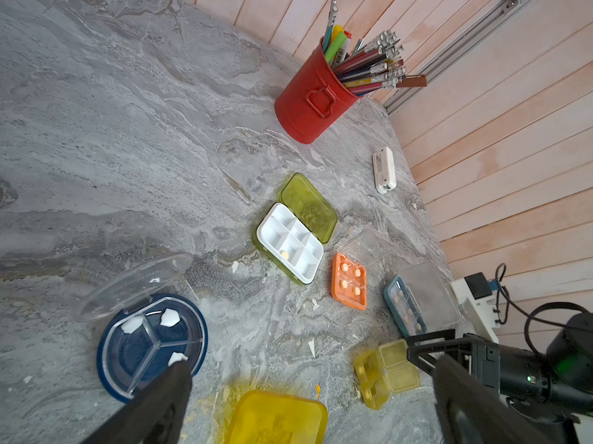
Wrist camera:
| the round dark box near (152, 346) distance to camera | 19.5 cm |
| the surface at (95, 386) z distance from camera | 17.9 cm |
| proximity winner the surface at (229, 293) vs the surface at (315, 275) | the surface at (229, 293) |
